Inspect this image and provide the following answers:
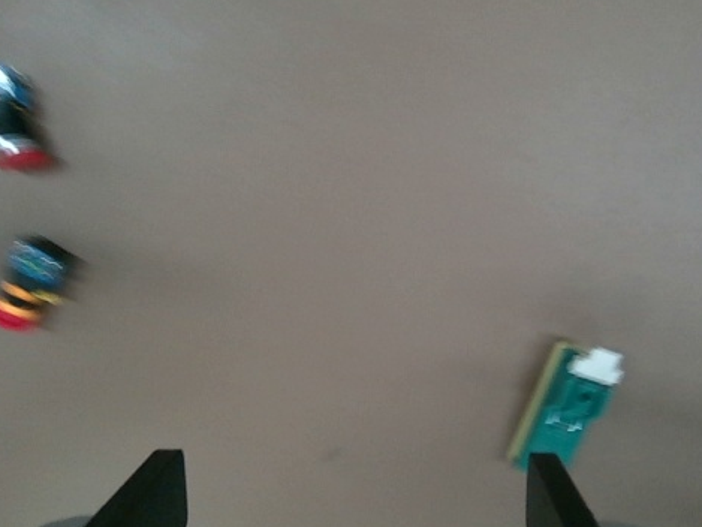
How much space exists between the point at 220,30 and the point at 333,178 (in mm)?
149

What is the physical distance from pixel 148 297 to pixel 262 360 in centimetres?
11.3

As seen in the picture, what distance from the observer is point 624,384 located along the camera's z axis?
1.714 feet

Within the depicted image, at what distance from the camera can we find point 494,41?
0.472 m

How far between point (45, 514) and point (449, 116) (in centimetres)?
52.0

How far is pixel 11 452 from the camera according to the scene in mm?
549

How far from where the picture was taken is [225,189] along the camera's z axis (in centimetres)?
50.1

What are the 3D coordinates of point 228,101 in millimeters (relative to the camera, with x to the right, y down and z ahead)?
(-101, -134, 487)

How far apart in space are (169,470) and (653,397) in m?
0.508

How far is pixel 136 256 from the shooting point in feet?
1.683

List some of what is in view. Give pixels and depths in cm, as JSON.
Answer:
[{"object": "small dark-green rectangular load switch", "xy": [566, 406], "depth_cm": 48.8}]

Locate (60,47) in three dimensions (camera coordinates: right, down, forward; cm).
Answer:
(-23.4, -17.5, 48.4)

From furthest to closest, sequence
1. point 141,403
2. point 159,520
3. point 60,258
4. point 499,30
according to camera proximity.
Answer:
point 141,403 → point 60,258 → point 499,30 → point 159,520

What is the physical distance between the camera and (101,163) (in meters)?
0.500

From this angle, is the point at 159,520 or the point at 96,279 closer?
the point at 159,520

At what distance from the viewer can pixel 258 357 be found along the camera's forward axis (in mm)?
527

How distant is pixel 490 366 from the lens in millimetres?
522

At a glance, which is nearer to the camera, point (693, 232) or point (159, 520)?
point (159, 520)
